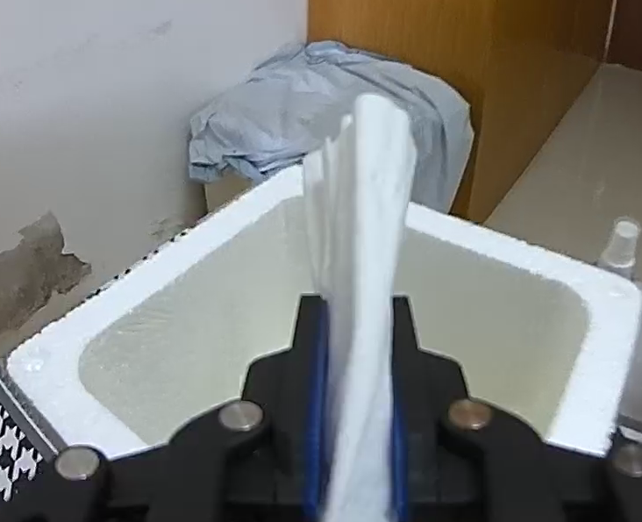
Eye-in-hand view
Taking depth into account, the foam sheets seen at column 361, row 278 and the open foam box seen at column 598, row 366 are 0.3 feet apart.
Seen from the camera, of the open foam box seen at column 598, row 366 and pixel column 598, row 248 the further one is pixel column 598, row 248.
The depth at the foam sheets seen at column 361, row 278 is 0.4 feet.
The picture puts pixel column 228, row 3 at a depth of 4.1 feet.
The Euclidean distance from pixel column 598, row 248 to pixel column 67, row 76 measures 5.4 feet.
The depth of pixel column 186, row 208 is 4.7 feet.
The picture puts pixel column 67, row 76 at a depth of 3.2 feet.
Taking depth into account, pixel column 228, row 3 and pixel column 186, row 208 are 1.8 feet apart.
